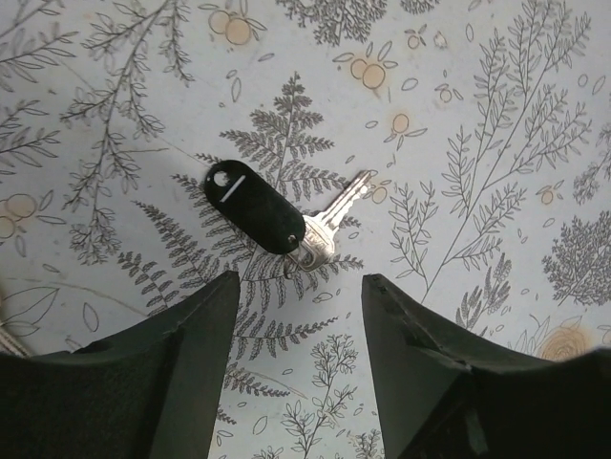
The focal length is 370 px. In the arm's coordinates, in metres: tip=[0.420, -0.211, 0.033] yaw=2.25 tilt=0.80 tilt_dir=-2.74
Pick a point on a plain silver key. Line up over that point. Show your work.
Plain silver key: pixel (317, 244)
Going straight down, the gripper lands at: (287, 271)
Offset right in the picture ≈ 0.013 m
Offset up in the picture ≈ 0.011 m
Picture right, in the arm's axes = (cos(yaw), sin(yaw)) = (cos(2.25), sin(2.25)) = (-0.628, 0.778)
Picture up, in the arm's axes = (-sin(yaw), cos(yaw)) = (-0.778, -0.628)
Move = offset right × picture right + offset up × picture up = 0.013 × (-0.628, 0.778) + 0.011 × (-0.778, -0.628) = (-0.017, 0.003) m
Goal = tip + move = (0.420, -0.211) + (-0.017, 0.003) = (0.403, -0.208) m
Distance to move = √((-0.017)² + 0.003²) = 0.017 m
Already lined up (within 0.02 m)? 0.017 < 0.02, so yes
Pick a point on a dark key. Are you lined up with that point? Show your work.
Dark key: pixel (236, 190)
Going straight down, the gripper lands at: (287, 271)
Offset right in the picture ≈ -0.023 m
Offset up in the picture ≈ 0.035 m
Picture right, in the arm's axes = (cos(yaw), sin(yaw)) = (cos(2.25), sin(2.25)) = (-0.628, 0.778)
Picture up, in the arm's axes = (-sin(yaw), cos(yaw)) = (-0.778, -0.628)
Move = offset right × picture right + offset up × picture up = -0.023 × (-0.628, 0.778) + 0.035 × (-0.778, -0.628) = (-0.013, -0.040) m
Goal = tip + move = (0.420, -0.211) + (-0.013, -0.040) = (0.407, -0.251) m
Distance to move = √((-0.013)² + (-0.040)²) = 0.042 m
Lined up (within 0.02 m)? 0.042 ≥ 0.02, so no
